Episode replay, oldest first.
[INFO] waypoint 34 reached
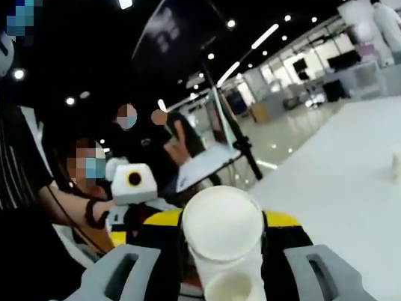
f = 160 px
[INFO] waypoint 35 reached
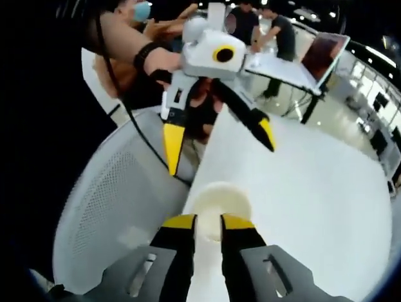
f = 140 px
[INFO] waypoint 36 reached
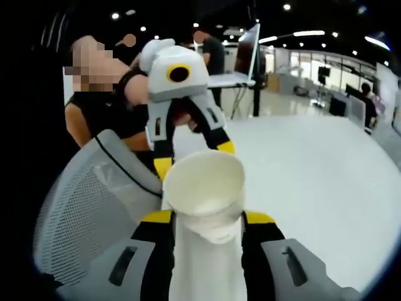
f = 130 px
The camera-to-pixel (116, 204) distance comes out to six inches.
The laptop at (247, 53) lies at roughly sixteen inches from the camera.
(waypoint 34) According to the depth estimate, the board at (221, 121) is twenty-two inches from the camera.
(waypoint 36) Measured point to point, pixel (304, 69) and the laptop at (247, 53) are one hundred ninety-nine inches apart.
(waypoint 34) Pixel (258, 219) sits three inches from the camera.
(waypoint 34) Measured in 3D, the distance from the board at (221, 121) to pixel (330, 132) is twenty-one inches.
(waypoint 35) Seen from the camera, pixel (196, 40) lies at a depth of five inches.
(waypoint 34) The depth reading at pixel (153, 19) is twenty inches.
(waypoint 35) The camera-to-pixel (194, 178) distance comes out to eleven inches.
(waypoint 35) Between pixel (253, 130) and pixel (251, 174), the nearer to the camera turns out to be pixel (253, 130).
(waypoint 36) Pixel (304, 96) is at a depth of one hundred forty-five inches.
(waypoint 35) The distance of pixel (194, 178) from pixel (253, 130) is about six inches.
